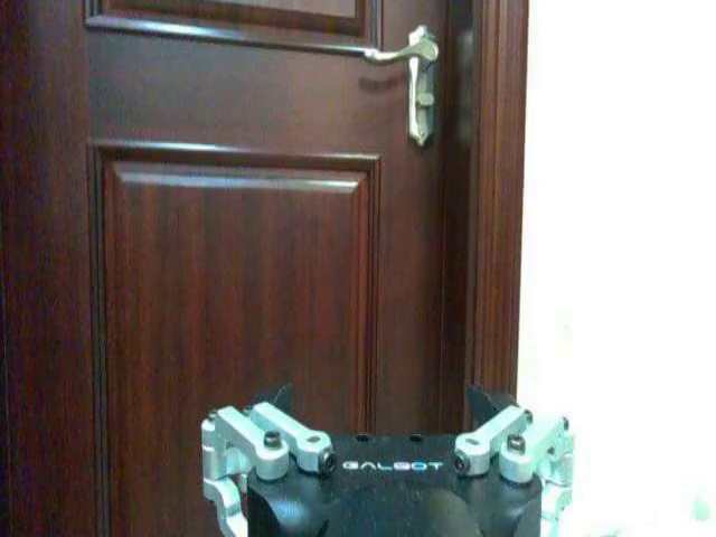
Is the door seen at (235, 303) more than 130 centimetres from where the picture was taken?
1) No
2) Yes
1
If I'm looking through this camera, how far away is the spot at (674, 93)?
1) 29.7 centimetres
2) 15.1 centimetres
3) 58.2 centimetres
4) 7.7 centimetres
3
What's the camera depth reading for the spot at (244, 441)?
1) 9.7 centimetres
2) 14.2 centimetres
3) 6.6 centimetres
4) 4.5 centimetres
2
